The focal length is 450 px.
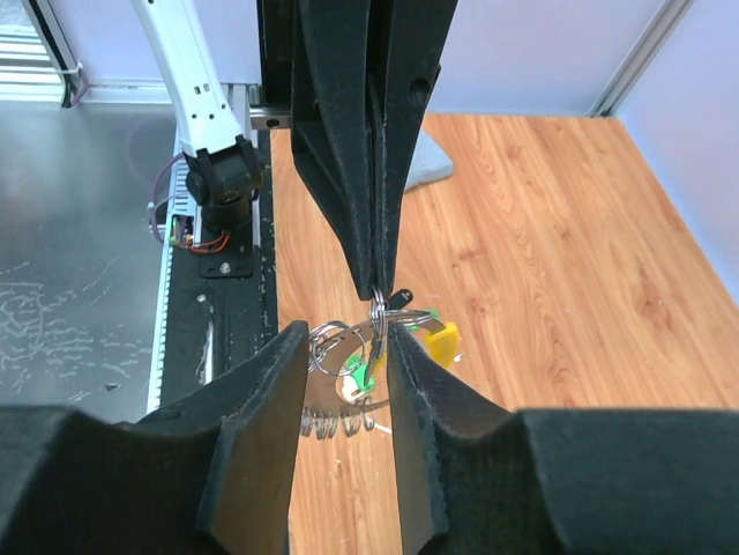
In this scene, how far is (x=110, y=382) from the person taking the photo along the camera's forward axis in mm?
506

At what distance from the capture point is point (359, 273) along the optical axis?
178 mm

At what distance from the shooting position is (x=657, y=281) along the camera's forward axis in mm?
703

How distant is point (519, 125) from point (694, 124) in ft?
0.954

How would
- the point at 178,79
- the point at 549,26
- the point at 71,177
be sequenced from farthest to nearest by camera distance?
the point at 549,26 → the point at 71,177 → the point at 178,79

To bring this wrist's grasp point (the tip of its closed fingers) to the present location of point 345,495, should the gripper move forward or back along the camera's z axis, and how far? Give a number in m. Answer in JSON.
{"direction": "forward", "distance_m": 0.332}

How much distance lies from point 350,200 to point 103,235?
56.5 cm

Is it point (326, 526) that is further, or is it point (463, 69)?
point (463, 69)

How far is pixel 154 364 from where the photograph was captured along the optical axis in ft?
1.716

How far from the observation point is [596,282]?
2.248 ft

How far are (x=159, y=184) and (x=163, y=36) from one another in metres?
0.272

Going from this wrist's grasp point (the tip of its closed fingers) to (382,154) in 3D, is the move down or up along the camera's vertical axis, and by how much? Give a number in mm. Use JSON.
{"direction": "up", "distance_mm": 62}

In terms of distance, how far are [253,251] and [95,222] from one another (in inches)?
8.73

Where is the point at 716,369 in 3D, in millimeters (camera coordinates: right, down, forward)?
(498, 134, 631)

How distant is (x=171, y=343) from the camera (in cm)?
53.9

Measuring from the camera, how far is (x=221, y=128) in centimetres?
50.2

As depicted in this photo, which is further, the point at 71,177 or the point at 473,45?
the point at 473,45

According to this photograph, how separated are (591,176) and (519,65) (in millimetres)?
253

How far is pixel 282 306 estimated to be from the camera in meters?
0.590

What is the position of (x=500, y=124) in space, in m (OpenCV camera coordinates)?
(0.258, -0.288, 0.857)

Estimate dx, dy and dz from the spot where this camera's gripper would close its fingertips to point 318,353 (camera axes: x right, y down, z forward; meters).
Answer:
(-0.012, 0.011, 0.028)

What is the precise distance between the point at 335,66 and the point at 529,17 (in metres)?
0.794

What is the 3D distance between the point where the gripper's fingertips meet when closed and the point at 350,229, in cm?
4.9

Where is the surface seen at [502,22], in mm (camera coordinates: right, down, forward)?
(238, -438, 775)

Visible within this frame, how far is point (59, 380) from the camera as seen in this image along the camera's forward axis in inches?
19.62

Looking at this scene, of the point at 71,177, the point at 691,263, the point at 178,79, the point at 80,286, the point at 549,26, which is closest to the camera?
the point at 178,79

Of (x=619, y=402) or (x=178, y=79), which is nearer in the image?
(x=178, y=79)
